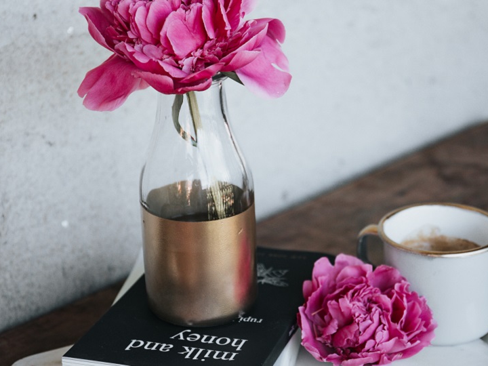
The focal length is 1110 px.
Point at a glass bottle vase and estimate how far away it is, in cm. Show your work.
Location: (198, 213)
Opposite edges: (193, 91), (200, 325)
Span in the image = √((200 - 193)² + (325 - 91)²) = 234 px
Actual span ≈ 15.5 cm
Depth = focal length × actual span / span in the image = 1110 × 15.5 / 234 = 73.5 cm
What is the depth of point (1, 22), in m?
0.81
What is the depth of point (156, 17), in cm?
66.1
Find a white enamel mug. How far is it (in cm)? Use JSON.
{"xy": [446, 270], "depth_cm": 76.3}
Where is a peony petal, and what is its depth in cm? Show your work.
Location: (110, 84)
Opposite edges: (83, 102), (135, 68)
Span in the image = √((135 - 83)² + (102 - 68)²) = 62 px
Actual span ≈ 3.9 cm
Depth = focal length × actual span / span in the image = 1110 × 3.9 / 62 = 69.8 cm
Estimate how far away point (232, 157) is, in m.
0.74
